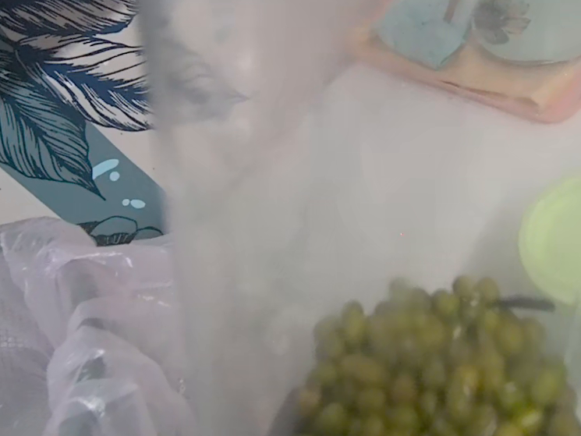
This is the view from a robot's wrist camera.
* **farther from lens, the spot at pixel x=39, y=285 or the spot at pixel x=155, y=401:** The spot at pixel x=39, y=285.
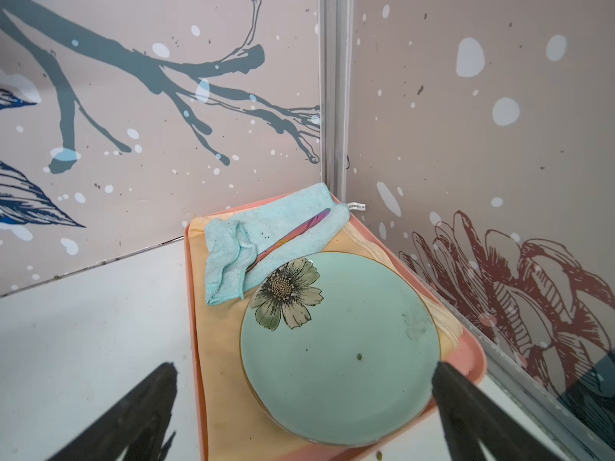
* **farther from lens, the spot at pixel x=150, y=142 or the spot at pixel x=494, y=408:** The spot at pixel x=150, y=142.
